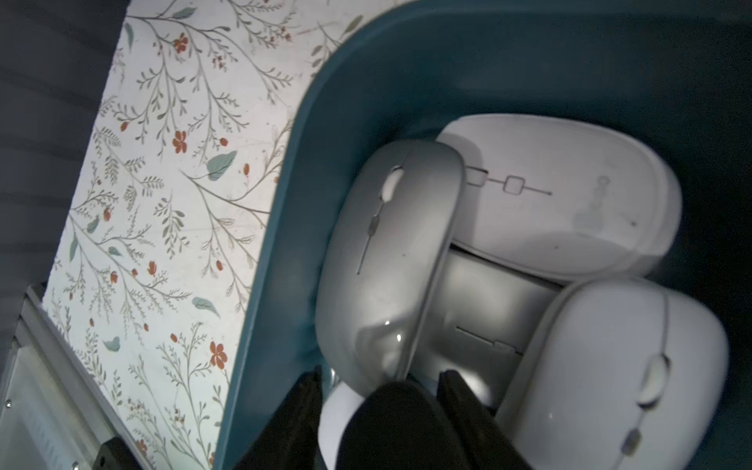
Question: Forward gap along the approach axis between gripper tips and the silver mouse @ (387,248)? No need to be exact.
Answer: The axial distance from the jaws to the silver mouse @ (387,248) is 1 inch.

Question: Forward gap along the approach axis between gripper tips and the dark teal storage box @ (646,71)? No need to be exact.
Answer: The axial distance from the jaws to the dark teal storage box @ (646,71) is 1 inch.

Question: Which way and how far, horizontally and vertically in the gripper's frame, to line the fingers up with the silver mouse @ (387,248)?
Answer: Aligning the claw with the silver mouse @ (387,248) in gripper coordinates takes 0.5 centimetres to the right and 3.7 centimetres up.

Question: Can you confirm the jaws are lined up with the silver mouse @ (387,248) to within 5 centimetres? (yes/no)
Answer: yes

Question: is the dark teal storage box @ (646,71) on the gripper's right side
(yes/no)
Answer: yes

